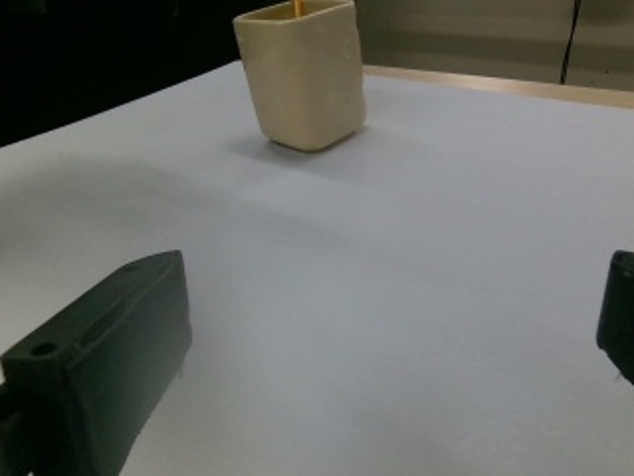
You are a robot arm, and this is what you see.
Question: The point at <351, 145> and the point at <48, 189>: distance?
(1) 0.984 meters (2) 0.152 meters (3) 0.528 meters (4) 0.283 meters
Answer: (4)

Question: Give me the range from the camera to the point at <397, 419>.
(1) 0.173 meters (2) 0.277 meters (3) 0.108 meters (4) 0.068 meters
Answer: (1)

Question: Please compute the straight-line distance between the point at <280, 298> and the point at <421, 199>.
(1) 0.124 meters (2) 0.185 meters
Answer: (1)

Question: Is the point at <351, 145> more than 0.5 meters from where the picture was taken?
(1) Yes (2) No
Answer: (2)

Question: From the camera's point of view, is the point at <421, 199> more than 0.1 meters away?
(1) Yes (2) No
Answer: (1)

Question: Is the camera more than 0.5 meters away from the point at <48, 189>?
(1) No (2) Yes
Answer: (1)

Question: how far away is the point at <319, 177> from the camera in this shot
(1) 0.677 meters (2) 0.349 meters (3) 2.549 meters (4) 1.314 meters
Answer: (2)

